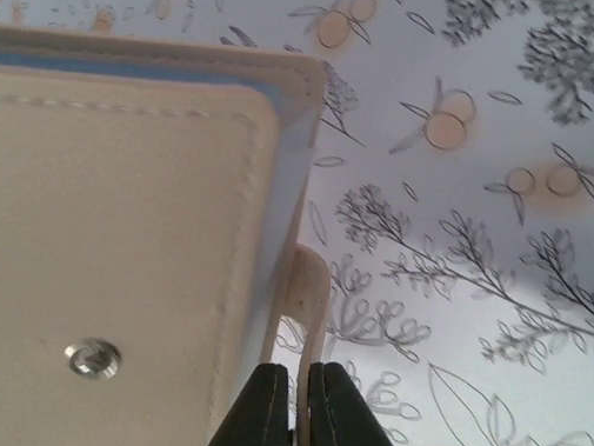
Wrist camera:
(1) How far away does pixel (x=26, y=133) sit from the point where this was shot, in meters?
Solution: 0.067 meters
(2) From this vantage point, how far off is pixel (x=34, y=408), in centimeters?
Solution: 9.8 centimeters
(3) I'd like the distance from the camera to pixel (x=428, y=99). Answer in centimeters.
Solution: 12.8 centimeters
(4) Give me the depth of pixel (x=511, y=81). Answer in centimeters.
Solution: 11.5 centimeters
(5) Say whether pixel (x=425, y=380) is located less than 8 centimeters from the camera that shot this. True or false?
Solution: false
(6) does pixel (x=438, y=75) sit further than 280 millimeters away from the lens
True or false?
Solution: false
